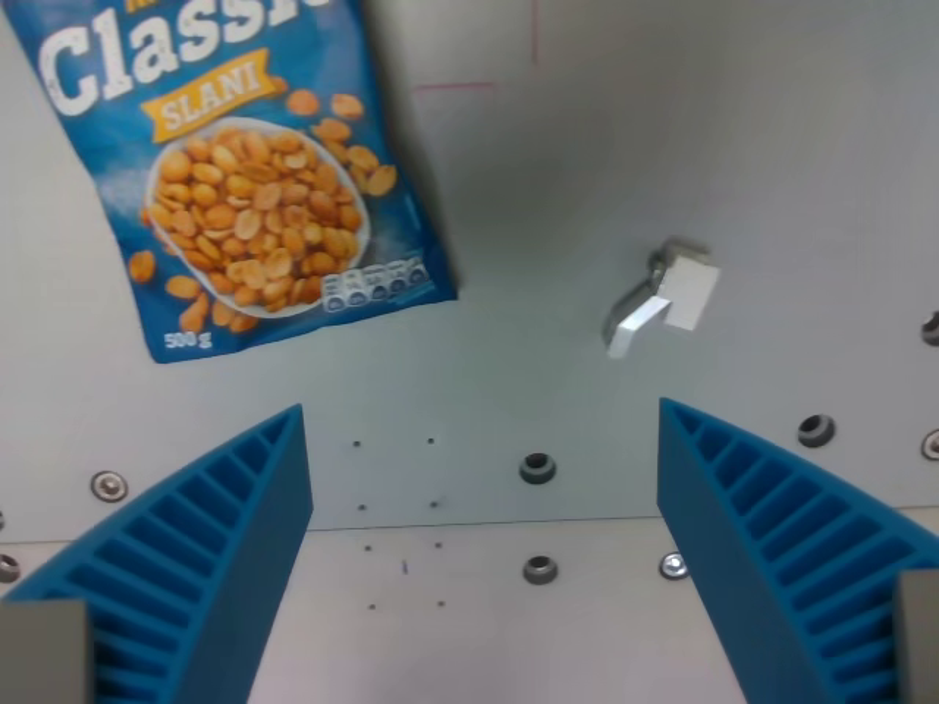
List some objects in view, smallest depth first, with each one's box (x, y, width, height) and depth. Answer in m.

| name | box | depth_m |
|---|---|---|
| blue peanut bag | [3, 0, 452, 362] | 0.347 |
| white metal bracket | [603, 243, 117, 115] | 0.374 |

